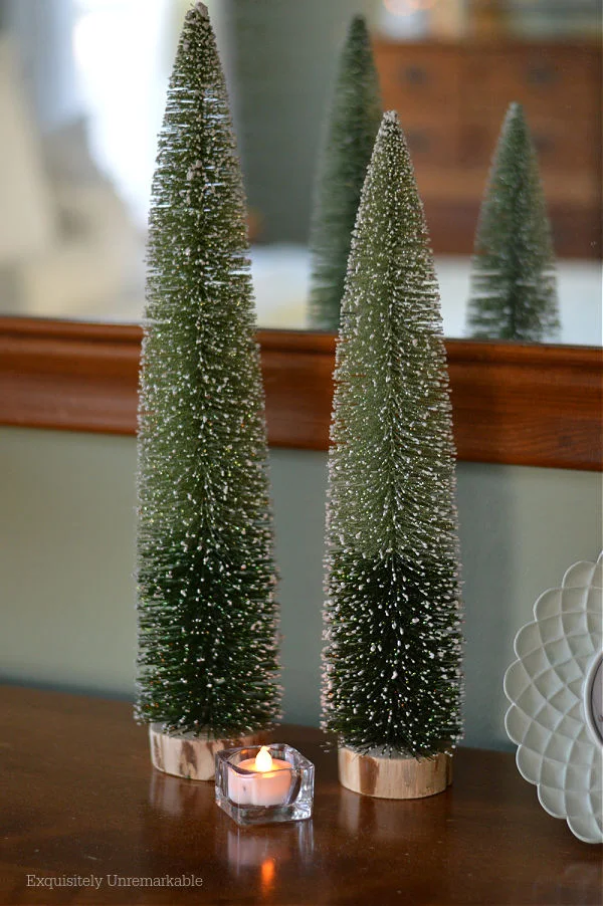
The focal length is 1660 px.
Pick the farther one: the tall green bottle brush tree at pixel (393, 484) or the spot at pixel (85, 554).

The spot at pixel (85, 554).

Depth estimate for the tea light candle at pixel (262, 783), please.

98.7 centimeters.

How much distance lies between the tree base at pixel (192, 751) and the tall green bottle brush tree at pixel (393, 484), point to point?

21.8 centimeters.

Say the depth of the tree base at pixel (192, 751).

104.4 centimeters.

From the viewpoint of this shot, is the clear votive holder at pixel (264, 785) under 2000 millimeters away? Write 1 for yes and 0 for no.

1

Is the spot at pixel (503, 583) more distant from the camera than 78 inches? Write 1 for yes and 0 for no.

0

